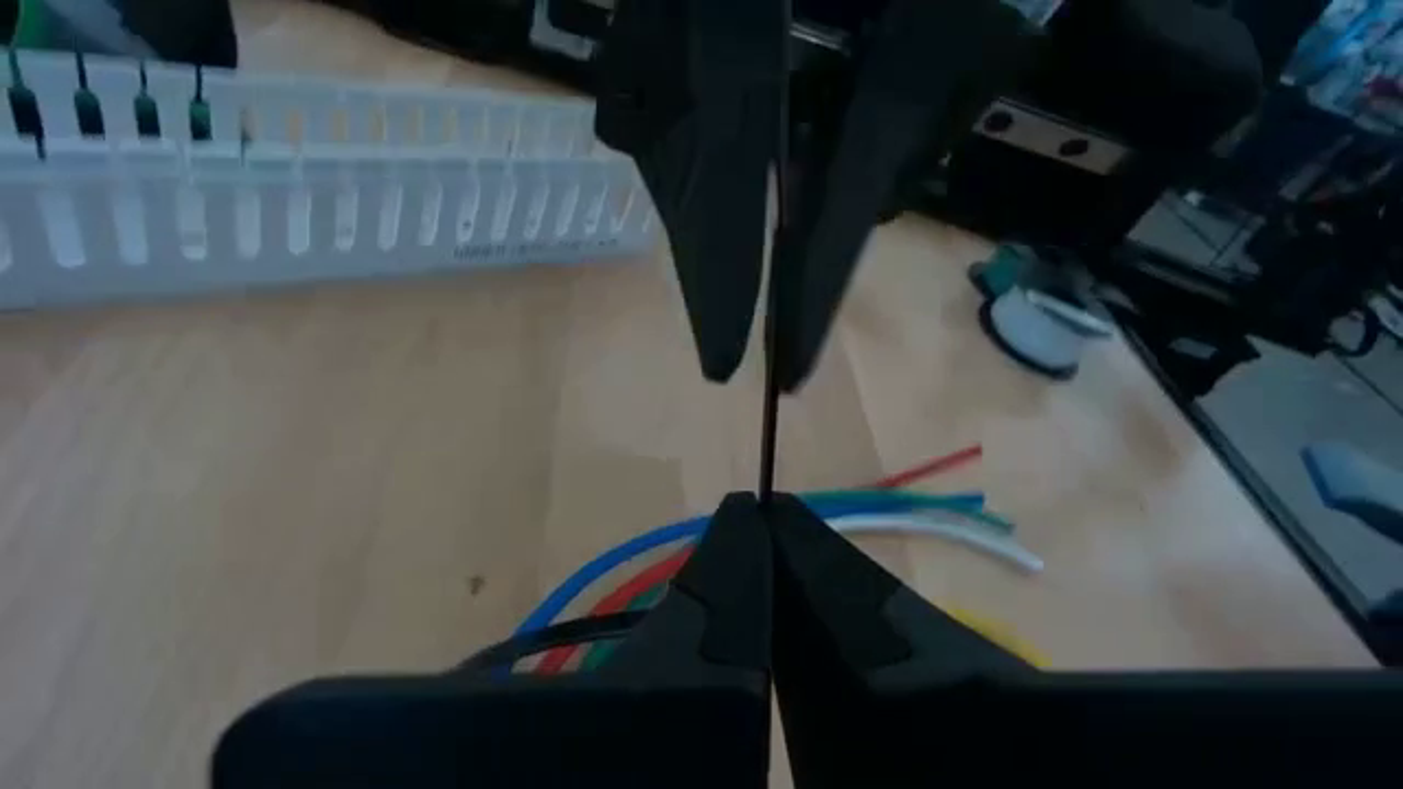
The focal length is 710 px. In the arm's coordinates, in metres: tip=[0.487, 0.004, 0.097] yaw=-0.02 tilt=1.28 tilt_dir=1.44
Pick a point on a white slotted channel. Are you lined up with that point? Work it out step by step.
White slotted channel: pixel (332, 200)
Spot straight below the gripper: (610, 778)
Gap right in the image: about -0.119 m
Gap up in the image: about 0.139 m
Image right, in the arm's axes = (cos(yaw), sin(yaw)) = (cos(-0.02), sin(-0.02)) = (1.000, -0.020)
Image up, in the arm's axes = (-sin(yaw), cos(yaw)) = (0.020, 1.000)
Move = gap right * image right + gap up * image up = -0.119 * (1.000, -0.020) + 0.139 * (0.020, 1.000) = (-0.116, 0.141) m
New position = tip + move = (0.487, 0.004) + (-0.116, 0.141) = (0.371, 0.145) m
Distance to move = sqrt((-0.116)^2 + 0.141^2) = 0.183 m
Lined up (within 0.02 m)? 0.183 >= 0.02, so no
